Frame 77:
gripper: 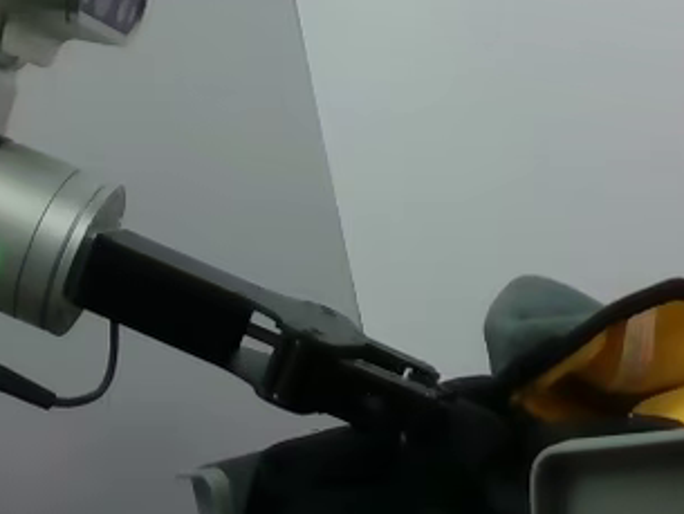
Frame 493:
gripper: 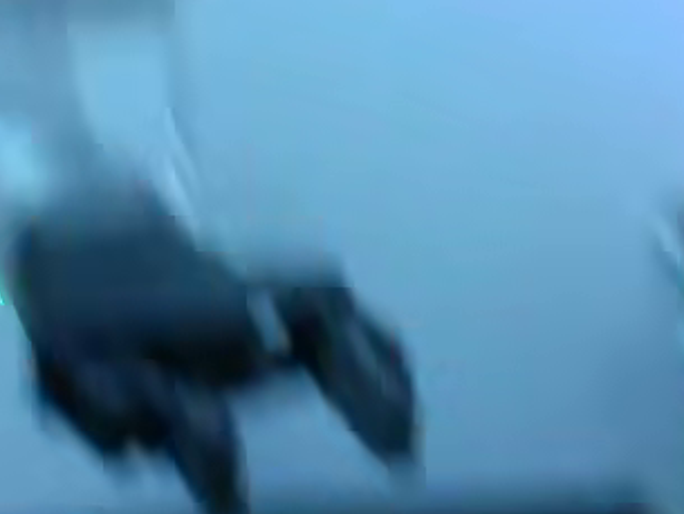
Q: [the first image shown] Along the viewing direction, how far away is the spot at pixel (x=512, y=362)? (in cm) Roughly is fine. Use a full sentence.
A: The distance between the lens and the spot at pixel (x=512, y=362) is 52 cm.
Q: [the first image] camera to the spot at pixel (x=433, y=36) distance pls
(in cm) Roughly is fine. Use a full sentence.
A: The spot at pixel (x=433, y=36) appears at a camera distance of 83 cm.
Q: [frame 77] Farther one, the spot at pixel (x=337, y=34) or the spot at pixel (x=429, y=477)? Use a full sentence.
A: Between the spot at pixel (x=337, y=34) and the spot at pixel (x=429, y=477), the one lying at greater depth is the spot at pixel (x=337, y=34).
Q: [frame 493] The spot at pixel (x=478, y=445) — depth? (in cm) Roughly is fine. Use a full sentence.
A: The camera is separated from the spot at pixel (x=478, y=445) by 79 cm.
